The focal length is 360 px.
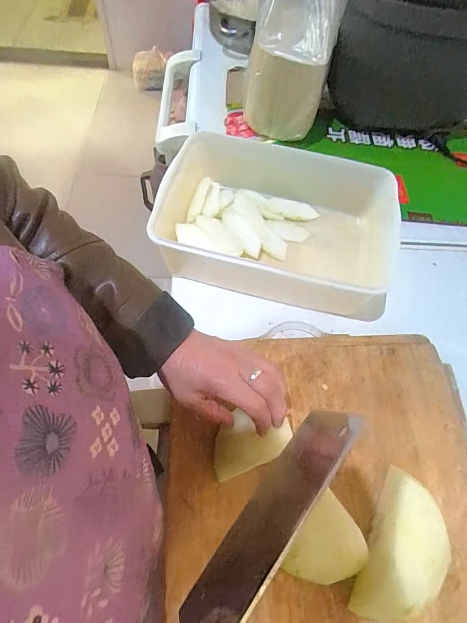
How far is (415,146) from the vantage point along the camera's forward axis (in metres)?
0.71

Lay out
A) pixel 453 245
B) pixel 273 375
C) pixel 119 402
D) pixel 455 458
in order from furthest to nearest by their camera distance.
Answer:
pixel 453 245, pixel 455 458, pixel 273 375, pixel 119 402

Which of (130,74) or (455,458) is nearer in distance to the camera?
(455,458)

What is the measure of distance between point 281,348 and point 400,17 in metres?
0.59

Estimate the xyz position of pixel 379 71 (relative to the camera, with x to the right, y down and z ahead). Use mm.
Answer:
(266, -437, 656)

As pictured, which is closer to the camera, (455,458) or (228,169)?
(455,458)

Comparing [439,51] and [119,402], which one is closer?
[119,402]

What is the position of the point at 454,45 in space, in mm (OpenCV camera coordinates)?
(394, -474, 641)

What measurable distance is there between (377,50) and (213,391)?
66.6 centimetres

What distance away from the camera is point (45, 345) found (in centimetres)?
17.2

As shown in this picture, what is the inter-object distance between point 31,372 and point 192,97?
95.6 cm

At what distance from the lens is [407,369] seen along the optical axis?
0.44m

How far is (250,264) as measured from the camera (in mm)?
434

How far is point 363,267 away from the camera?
0.56 metres

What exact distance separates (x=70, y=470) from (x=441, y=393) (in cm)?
41.9

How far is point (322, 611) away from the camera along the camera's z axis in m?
0.33

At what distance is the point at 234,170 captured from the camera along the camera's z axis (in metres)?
0.57

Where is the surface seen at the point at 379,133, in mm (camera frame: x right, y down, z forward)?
(288, -351, 710)

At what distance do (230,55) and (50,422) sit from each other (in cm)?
93.5

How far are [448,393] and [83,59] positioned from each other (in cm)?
254.7

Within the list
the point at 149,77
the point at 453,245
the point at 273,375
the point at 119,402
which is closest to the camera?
the point at 119,402

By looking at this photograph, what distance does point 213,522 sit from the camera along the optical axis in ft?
1.16

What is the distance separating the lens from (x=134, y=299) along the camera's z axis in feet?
1.11
